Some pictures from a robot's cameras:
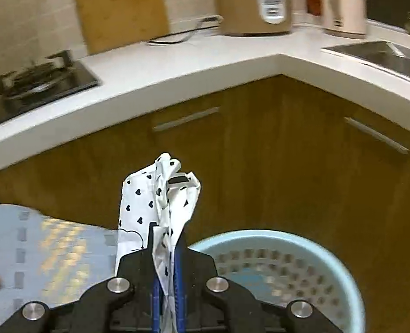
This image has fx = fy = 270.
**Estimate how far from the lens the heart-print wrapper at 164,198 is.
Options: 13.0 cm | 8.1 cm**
13.0 cm

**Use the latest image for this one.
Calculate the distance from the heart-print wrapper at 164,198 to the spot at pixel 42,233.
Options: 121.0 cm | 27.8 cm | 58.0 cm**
27.8 cm

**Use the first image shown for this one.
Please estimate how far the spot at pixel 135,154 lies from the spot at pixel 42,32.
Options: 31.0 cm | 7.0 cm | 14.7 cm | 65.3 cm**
65.3 cm

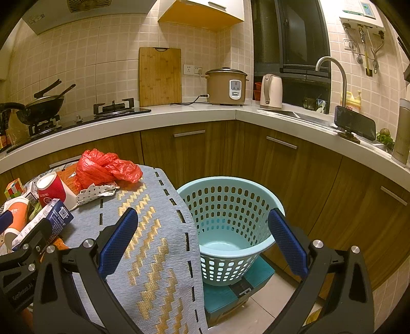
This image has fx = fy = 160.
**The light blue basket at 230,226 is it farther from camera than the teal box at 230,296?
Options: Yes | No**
Yes

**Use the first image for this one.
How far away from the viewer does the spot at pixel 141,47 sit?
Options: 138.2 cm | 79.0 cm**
79.0 cm

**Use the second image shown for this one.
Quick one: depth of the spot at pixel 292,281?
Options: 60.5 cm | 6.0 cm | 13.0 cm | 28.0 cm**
60.5 cm

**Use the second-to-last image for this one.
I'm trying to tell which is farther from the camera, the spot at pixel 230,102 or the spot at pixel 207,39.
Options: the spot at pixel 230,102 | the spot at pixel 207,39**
the spot at pixel 207,39

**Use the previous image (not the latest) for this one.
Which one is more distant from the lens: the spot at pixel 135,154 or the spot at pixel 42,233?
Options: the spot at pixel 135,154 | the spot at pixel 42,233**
the spot at pixel 135,154

